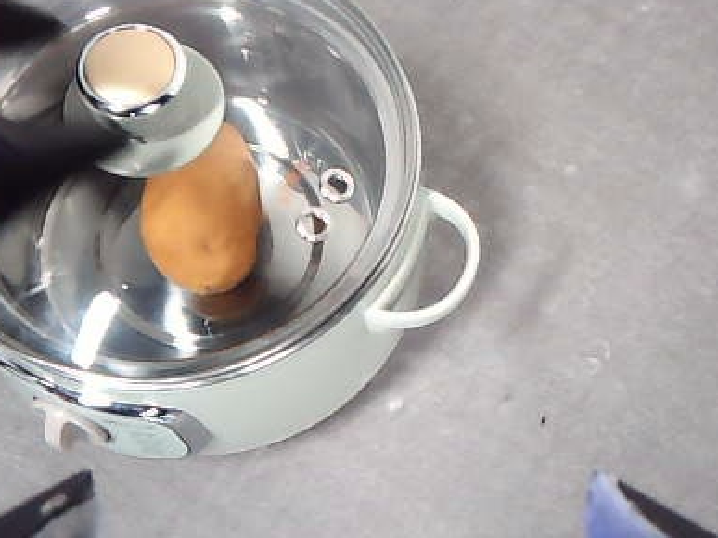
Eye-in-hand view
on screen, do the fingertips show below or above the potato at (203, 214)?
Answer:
The fingertips appear below the potato at (203, 214) in the photo.
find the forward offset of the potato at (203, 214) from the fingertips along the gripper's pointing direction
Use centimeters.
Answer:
About 29.9 centimeters along the axis.
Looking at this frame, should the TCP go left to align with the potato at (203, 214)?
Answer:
yes
